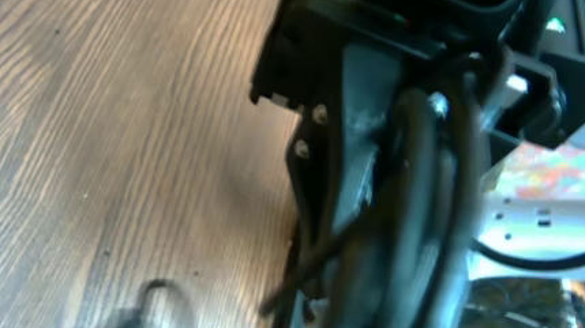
<question>200 mm: is the spot at (126,129) farther than that from the camera?
(A) Yes
(B) No</question>
<answer>A</answer>
<question>how far between the spot at (17,12) and the spot at (419,34)
(A) 42 mm
(B) 162 mm
(C) 82 mm
(D) 319 mm</question>
<answer>D</answer>
<question>How far back from the lens is the spot at (573,115)?
(A) 222 mm
(B) 27 mm
(C) 110 mm
(D) 55 mm</question>
<answer>A</answer>
<question>Compute the depth of the spot at (386,3) in camera coordinates.
(A) 94 mm
(B) 155 mm</question>
<answer>B</answer>
<question>Find the real distance, not the image one, between the spot at (3,199) and the spot at (126,129).
(A) 117 mm
(B) 47 mm
(C) 185 mm
(D) 75 mm</question>
<answer>A</answer>
<question>I need to know: is the spot at (419,34) nearer the camera than the spot at (3,199) is?
(A) Yes
(B) No</question>
<answer>A</answer>
<question>How distant is the spot at (573,115) from the spot at (150,162)?
(A) 576 mm
(B) 1093 mm
(C) 303 mm</question>
<answer>C</answer>
